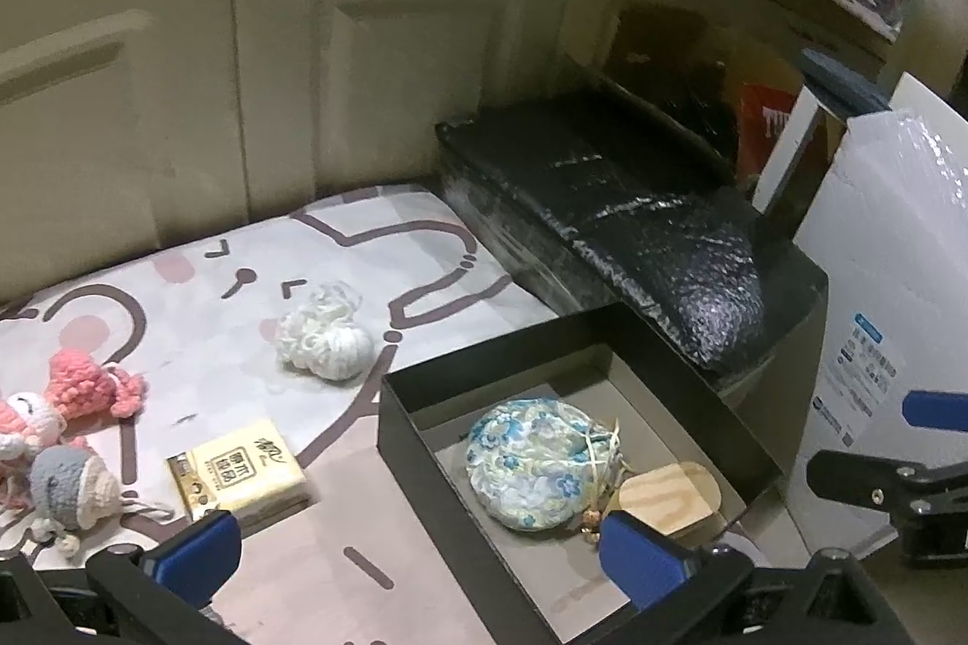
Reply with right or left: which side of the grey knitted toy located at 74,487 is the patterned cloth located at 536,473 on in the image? right
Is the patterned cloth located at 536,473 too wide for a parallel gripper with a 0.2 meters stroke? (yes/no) no
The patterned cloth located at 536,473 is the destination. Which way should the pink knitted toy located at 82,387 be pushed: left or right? right
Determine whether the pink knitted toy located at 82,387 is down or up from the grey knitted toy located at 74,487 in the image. up
